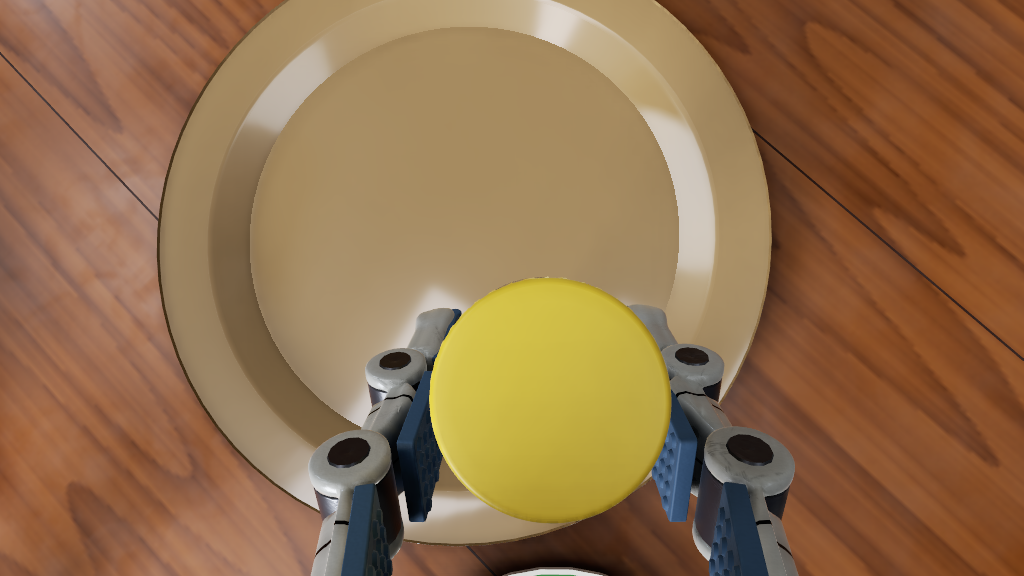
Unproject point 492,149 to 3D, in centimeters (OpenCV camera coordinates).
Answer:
(-1.2, -8.6, 30.5)

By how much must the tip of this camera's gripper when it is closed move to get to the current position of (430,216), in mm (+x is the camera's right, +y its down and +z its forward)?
(-58, -67, 165)

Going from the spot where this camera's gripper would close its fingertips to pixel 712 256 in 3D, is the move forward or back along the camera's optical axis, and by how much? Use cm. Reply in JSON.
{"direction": "forward", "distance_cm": 14.3}

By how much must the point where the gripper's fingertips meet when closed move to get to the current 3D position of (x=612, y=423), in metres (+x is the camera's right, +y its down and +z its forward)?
(0.005, -0.005, -0.074)

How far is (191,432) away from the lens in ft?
0.98

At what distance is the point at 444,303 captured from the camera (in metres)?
0.30

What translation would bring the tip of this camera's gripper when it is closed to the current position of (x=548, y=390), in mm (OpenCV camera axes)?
(-3, -9, -74)

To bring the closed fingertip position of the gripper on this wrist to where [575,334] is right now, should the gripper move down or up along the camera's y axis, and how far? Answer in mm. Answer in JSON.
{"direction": "up", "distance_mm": 17}

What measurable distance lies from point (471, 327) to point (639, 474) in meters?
0.03

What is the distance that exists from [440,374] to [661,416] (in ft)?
0.10

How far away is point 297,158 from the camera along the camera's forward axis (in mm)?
311

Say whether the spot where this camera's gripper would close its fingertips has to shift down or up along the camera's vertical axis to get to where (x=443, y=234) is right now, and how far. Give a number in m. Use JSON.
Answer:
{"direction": "up", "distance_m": 0.056}

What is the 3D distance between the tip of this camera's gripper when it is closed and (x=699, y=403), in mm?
46

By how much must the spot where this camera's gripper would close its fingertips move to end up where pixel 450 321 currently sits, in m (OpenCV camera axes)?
(-0.026, -0.013, 0.004)

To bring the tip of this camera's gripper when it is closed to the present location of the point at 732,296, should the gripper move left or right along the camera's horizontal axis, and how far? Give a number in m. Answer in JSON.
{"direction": "right", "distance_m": 0.115}

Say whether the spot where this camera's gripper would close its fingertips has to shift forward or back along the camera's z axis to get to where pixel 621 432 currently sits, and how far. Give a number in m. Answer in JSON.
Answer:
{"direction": "back", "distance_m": 0.075}

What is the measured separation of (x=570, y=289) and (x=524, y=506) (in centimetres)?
2.9

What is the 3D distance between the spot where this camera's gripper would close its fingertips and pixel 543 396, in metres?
0.07

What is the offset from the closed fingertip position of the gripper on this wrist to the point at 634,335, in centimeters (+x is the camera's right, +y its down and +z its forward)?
(0.8, -1.7, -7.3)

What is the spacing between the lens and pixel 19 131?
32.7cm
